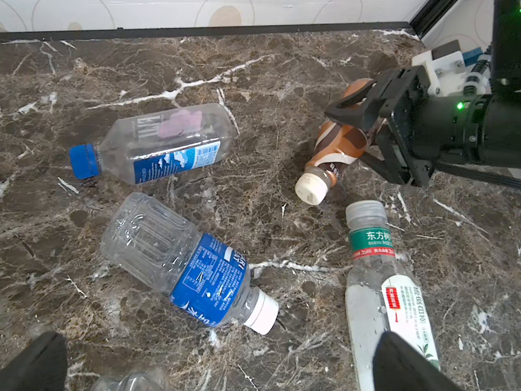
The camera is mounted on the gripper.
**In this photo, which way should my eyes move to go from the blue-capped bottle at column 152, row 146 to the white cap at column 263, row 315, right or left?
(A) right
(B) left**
(A)

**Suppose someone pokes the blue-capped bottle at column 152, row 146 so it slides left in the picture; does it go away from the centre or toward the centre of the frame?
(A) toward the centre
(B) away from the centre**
(B)

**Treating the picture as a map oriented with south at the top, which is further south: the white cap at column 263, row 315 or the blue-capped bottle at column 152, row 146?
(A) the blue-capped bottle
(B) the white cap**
(A)

